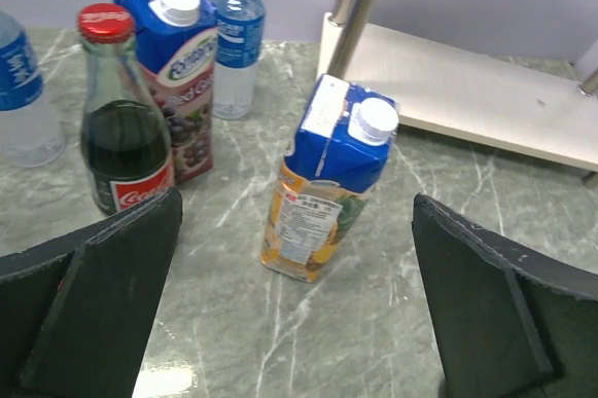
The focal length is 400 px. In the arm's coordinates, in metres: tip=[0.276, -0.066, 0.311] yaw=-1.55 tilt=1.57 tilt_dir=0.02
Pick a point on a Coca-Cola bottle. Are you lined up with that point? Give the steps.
Coca-Cola bottle: at (124, 145)
Going straight down, the gripper lands at: (226, 370)
Gap right in the image ~ -0.097 m
Gap up in the image ~ 0.090 m
Image right, in the arm's axes = (cos(yaw), sin(yaw)) = (cos(-1.55), sin(-1.55)) = (0.021, -1.000)
Image up, in the arm's axes = (-sin(yaw), cos(yaw)) = (1.000, 0.021)
Move = gap right * image right + gap up * image up = -0.097 * (0.021, -1.000) + 0.090 * (1.000, 0.021) = (0.088, 0.099) m
New position = tip + move = (0.276, -0.066) + (0.088, 0.099) = (0.364, 0.033) m
Distance to move = sqrt(0.088**2 + 0.099**2) = 0.132 m
Lined up (within 0.02 m)? 0.132 >= 0.02, so no
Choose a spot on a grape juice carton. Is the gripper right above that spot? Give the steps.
Grape juice carton: at (172, 11)
Going straight down, the gripper lands at: (226, 370)
Gap right in the image ~ -0.089 m
Gap up in the image ~ 0.195 m
Image right, in the arm's axes = (cos(yaw), sin(yaw)) = (cos(-1.55), sin(-1.55)) = (0.021, -1.000)
Image up, in the arm's axes = (-sin(yaw), cos(yaw)) = (1.000, 0.021)
Move = gap right * image right + gap up * image up = -0.089 * (0.021, -1.000) + 0.195 * (1.000, 0.021) = (0.193, 0.093) m
New position = tip + move = (0.276, -0.066) + (0.193, 0.093) = (0.469, 0.027) m
Distance to move = sqrt(0.193**2 + 0.093**2) = 0.214 m
Lined up (within 0.02 m)? 0.214 >= 0.02, so no
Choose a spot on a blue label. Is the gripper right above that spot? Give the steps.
Blue label: at (11, 74)
Going straight down, the gripper lands at: (226, 370)
Gap right in the image ~ -0.228 m
Gap up in the image ~ 0.193 m
Image right, in the arm's axes = (cos(yaw), sin(yaw)) = (cos(-1.55), sin(-1.55)) = (0.021, -1.000)
Image up, in the arm's axes = (-sin(yaw), cos(yaw)) = (1.000, 0.021)
Move = gap right * image right + gap up * image up = -0.228 * (0.021, -1.000) + 0.193 * (1.000, 0.021) = (0.188, 0.232) m
New position = tip + move = (0.276, -0.066) + (0.188, 0.232) = (0.464, 0.166) m
Distance to move = sqrt(0.188**2 + 0.232**2) = 0.299 m
Lined up (within 0.02 m)? 0.299 >= 0.02, so no
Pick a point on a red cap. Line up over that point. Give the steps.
Red cap: at (103, 23)
Going straight down, the gripper lands at: (226, 370)
Gap right in the image ~ -0.103 m
Gap up in the image ~ 0.102 m
Image right, in the arm's axes = (cos(yaw), sin(yaw)) = (cos(-1.55), sin(-1.55)) = (0.021, -1.000)
Image up, in the arm's axes = (-sin(yaw), cos(yaw)) = (1.000, 0.021)
Move = gap right * image right + gap up * image up = -0.103 * (0.021, -1.000) + 0.102 * (1.000, 0.021) = (0.100, 0.105) m
New position = tip + move = (0.276, -0.066) + (0.100, 0.105) = (0.376, 0.039) m
Distance to move = sqrt(0.100**2 + 0.105**2) = 0.145 m
Lined up already (within 0.02 m)? 0.145 >= 0.02, so no
